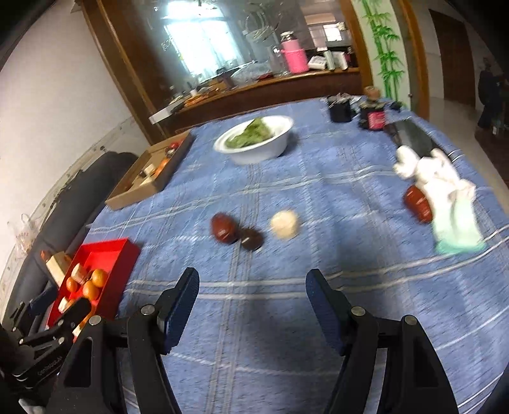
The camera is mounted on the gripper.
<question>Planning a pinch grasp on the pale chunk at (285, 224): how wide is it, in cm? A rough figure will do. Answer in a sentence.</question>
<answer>A grasp on the pale chunk at (285, 224) requires a jaw opening of about 3 cm.</answer>
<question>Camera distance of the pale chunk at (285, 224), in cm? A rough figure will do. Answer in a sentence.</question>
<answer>Seen from the camera, the pale chunk at (285, 224) lies at a depth of 20 cm.</answer>
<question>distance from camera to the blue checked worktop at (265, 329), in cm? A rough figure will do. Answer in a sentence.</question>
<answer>Seen from the camera, the blue checked worktop at (265, 329) lies at a depth of 15 cm.</answer>
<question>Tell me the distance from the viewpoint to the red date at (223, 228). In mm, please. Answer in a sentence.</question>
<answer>The red date at (223, 228) is at a depth of 227 mm.</answer>
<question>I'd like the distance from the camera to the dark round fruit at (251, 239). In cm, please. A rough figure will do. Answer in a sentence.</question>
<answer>Looking through the camera, the dark round fruit at (251, 239) is about 21 cm away.</answer>
